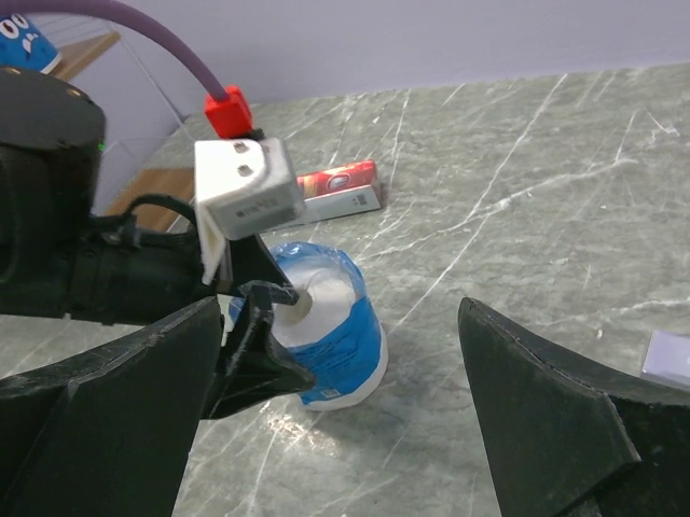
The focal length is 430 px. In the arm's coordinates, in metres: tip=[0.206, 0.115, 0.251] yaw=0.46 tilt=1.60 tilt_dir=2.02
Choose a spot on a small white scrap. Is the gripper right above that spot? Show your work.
Small white scrap: at (668, 355)
Spot straight below the gripper: (456, 482)
Offset right in the picture: about 0.164 m
Offset up in the picture: about 0.058 m
Picture right, in the arm's axes = (cos(yaw), sin(yaw)) = (cos(0.46), sin(0.46)) = (0.896, 0.444)
Picture up, in the arm's axes = (-sin(yaw), cos(yaw)) = (-0.444, 0.896)
Move = offset right * picture right + offset up * picture up = 0.164 * (0.896, 0.444) + 0.058 * (-0.444, 0.896) = (0.121, 0.125) m
Goal = tip + move = (0.206, 0.115) + (0.121, 0.125) = (0.327, 0.240) m
Length of the move = sqrt(0.121^2 + 0.125^2) = 0.174 m
Lined up (within 0.02 m)? 0.174 >= 0.02, so no
